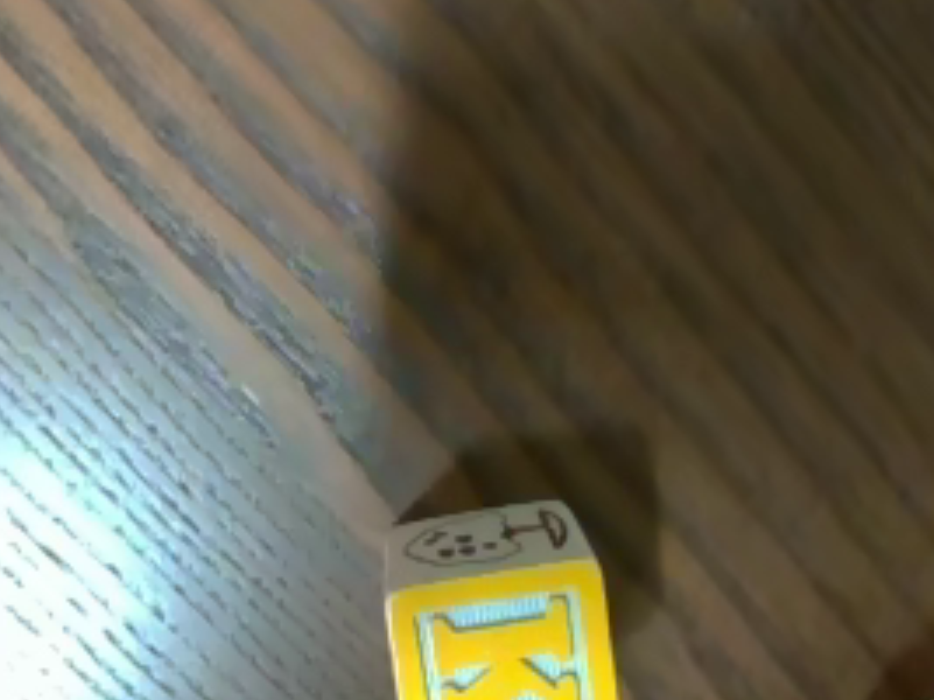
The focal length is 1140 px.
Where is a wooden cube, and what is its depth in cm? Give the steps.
Location: (498, 610)
Edges: (394, 658), (605, 626)
Size in the image = sqrt((605 - 394)^2 + (658 - 626)^2) = 213 px
True size ≈ 2.9 cm
Depth = focal length * true size / size in the image = 1140 * 2.9 / 213 = 15.5 cm
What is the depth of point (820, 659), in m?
0.19
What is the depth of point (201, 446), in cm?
17.7
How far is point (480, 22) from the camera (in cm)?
16.6
